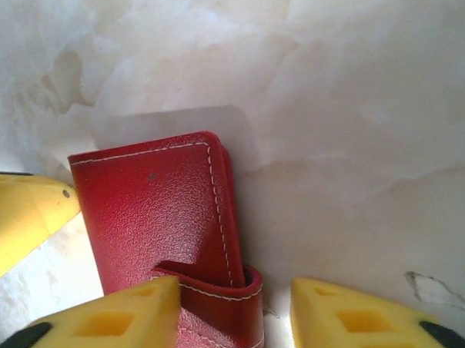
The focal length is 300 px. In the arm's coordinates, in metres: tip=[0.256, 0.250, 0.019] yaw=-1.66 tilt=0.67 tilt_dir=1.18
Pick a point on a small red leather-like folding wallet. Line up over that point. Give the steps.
Small red leather-like folding wallet: at (157, 199)
Spot straight below the gripper: (235, 290)
Offset right in the picture ≈ -0.026 m
Offset up in the picture ≈ 0.027 m
Picture right, in the arm's axes = (cos(yaw), sin(yaw)) = (cos(-1.66), sin(-1.66)) = (-0.089, -0.996)
Picture up, in the arm's axes = (-sin(yaw), cos(yaw)) = (0.996, -0.089)
Move = offset right * picture right + offset up * picture up = -0.026 * (-0.089, -0.996) + 0.027 * (0.996, -0.089) = (0.029, 0.023) m
Goal = tip + move = (0.256, 0.250) + (0.029, 0.023) = (0.285, 0.273) m
Distance to move = sqrt(0.029^2 + 0.023^2) = 0.037 m
Lined up before the move (within 0.02 m)? 0.037 >= 0.02, so no
